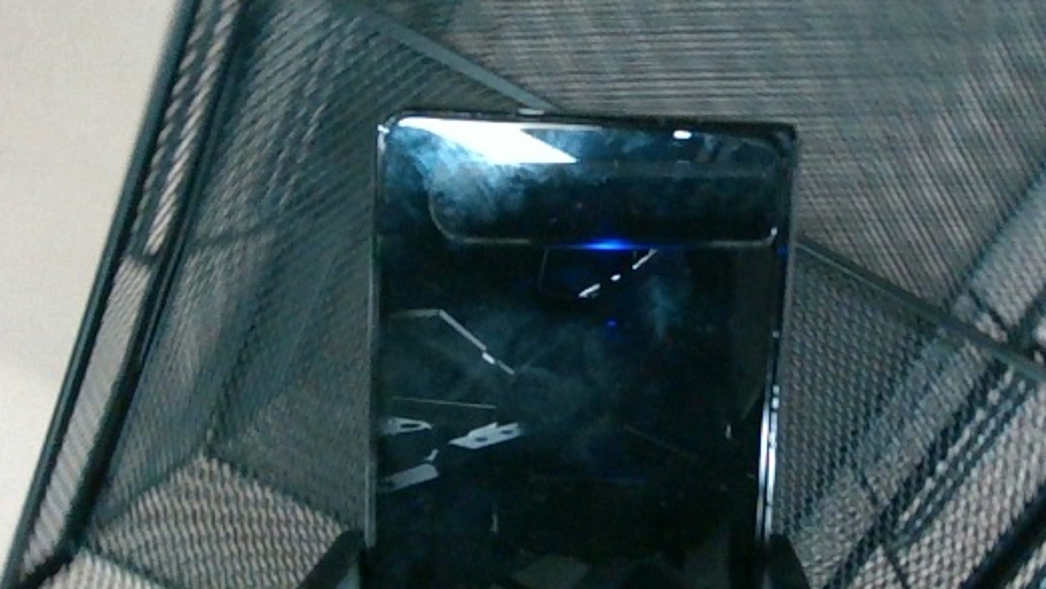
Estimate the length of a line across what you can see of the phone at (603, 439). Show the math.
Physical size ≈ 6.8 cm
Edges: (375, 431), (774, 446)
Apparent size = √((774 − 375)² + (446 − 431)²) = 399 px
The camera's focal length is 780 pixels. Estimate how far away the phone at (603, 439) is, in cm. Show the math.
Distance from the camera = focal length × physical size / apparent size = 780 × 6.8 / 399 = 13.3 cm
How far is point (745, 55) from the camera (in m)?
0.300
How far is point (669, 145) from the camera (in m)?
0.128
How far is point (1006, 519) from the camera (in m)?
0.218
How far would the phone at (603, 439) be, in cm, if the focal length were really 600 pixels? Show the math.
Distance from the camera = focal length × physical size / apparent size = 600 × 6.8 / 399 = 10.2 cm
